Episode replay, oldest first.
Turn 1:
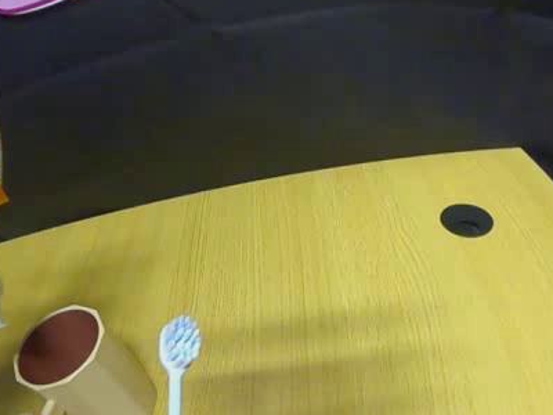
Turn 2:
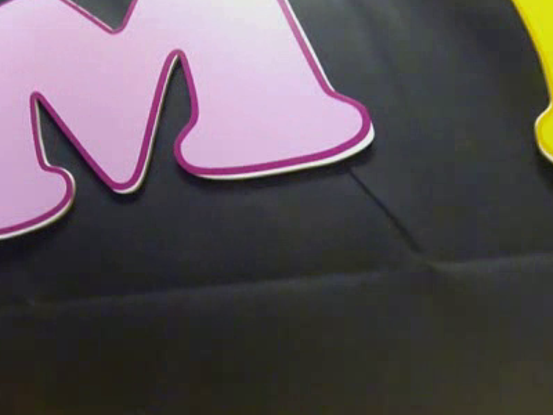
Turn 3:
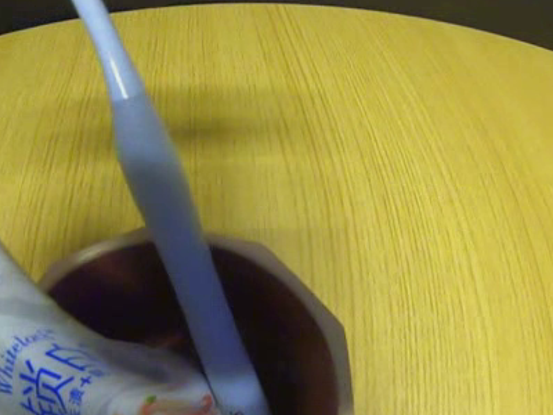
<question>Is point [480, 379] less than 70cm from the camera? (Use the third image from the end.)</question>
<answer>Yes</answer>
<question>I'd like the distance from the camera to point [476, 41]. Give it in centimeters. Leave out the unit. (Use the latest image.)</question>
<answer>32.8</answer>
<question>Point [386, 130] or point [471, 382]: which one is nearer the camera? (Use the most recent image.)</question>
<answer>point [471, 382]</answer>
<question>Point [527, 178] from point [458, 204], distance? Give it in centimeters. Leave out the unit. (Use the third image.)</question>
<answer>6.7</answer>
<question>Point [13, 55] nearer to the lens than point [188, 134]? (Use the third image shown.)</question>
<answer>No</answer>
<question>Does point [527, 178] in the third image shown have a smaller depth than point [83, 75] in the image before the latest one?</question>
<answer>Yes</answer>
